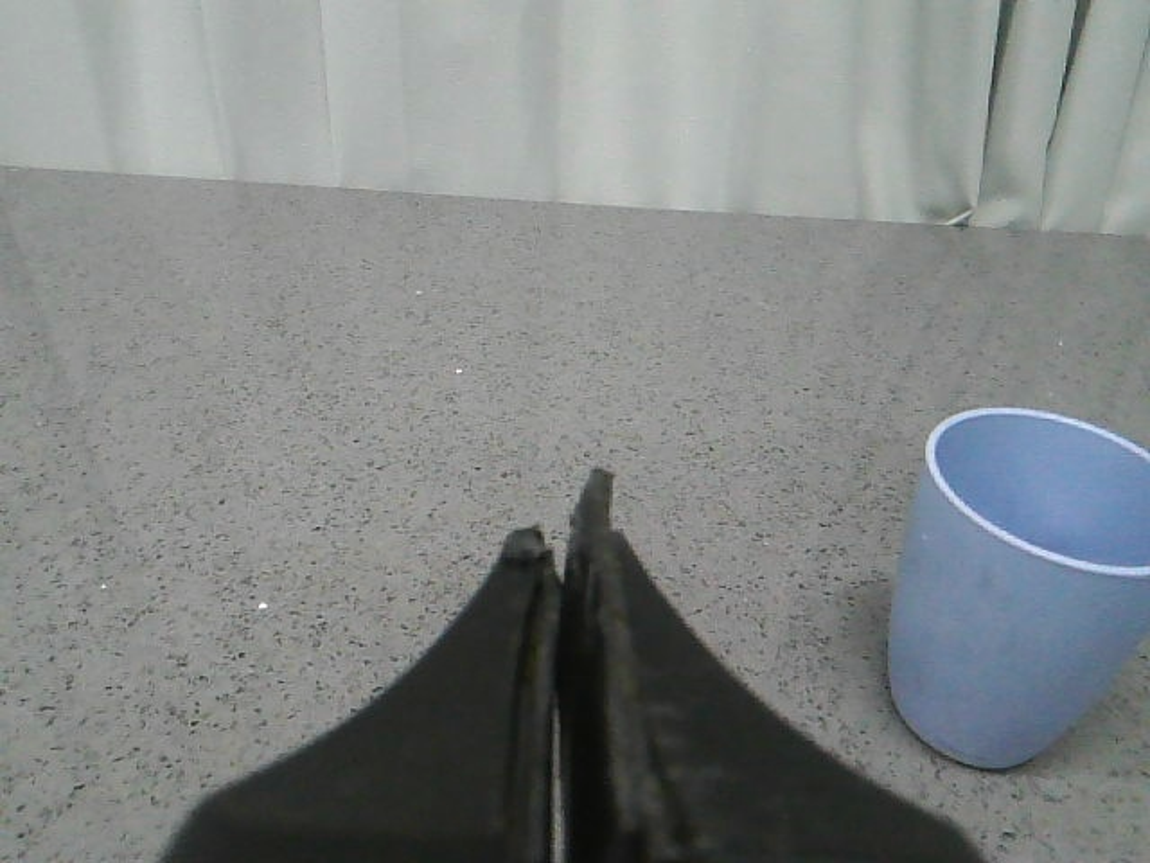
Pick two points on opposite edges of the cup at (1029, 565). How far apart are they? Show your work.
True size ≈ 11.9 cm
Opposite edges: (992, 766), (1058, 416)
Size in the image = √((1058 − 992)² + (766 − 416)²) = 356 px
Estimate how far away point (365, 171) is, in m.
0.730
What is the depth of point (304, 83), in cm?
69.3
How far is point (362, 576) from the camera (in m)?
0.366
